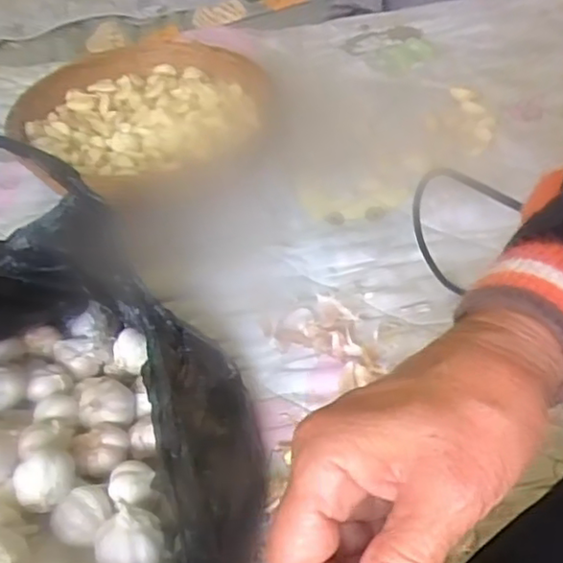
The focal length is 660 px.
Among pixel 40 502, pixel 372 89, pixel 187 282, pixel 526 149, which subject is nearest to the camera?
pixel 40 502

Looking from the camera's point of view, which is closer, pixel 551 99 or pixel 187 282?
pixel 187 282

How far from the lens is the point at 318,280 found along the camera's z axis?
0.534 meters

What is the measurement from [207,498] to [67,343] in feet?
0.569

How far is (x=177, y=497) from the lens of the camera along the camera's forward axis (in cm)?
34.9

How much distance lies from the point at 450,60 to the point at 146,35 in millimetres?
463

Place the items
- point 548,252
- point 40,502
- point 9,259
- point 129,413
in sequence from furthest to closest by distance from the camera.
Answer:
point 9,259
point 129,413
point 40,502
point 548,252

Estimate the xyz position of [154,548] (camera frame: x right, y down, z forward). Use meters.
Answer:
(-0.064, 0.136, 0.334)

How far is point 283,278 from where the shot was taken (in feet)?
1.749

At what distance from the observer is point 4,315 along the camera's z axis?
0.447m

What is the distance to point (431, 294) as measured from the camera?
51.1 centimetres

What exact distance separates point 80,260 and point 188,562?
0.734 feet

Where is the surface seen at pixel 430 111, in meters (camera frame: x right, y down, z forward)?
(0.153, -0.175, 0.682)

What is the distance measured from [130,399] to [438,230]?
29.5 centimetres

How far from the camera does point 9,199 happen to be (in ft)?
2.061

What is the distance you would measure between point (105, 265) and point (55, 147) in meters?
0.205

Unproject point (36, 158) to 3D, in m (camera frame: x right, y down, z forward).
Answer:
(-0.164, -0.082, 0.441)

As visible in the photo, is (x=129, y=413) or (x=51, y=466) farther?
(x=129, y=413)

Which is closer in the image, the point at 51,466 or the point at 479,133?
the point at 51,466

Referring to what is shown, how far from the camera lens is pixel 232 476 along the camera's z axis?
38.3 cm

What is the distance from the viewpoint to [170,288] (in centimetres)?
53.0

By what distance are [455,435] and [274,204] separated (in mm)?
407

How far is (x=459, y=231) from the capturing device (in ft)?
1.835
